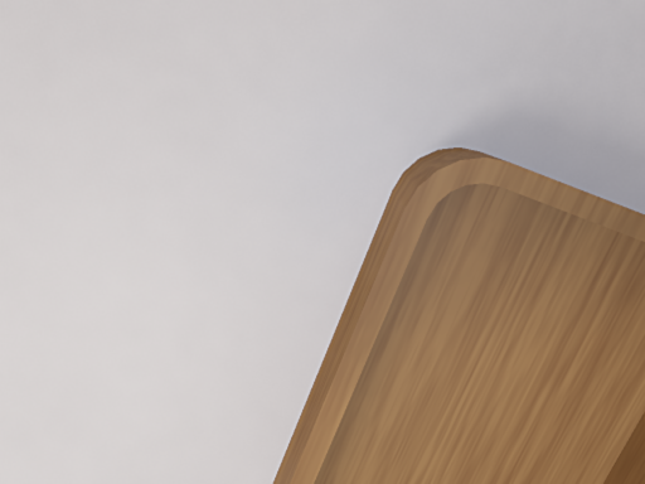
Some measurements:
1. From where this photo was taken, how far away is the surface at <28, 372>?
21.7 cm from the camera.
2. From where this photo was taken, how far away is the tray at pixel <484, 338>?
20.7 cm from the camera.
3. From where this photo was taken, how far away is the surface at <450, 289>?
20.3 cm from the camera.
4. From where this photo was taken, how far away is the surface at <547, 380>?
21.1 cm from the camera.
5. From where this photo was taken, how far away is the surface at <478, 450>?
21.8 cm from the camera.
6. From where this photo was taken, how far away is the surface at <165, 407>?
21.9 cm from the camera.
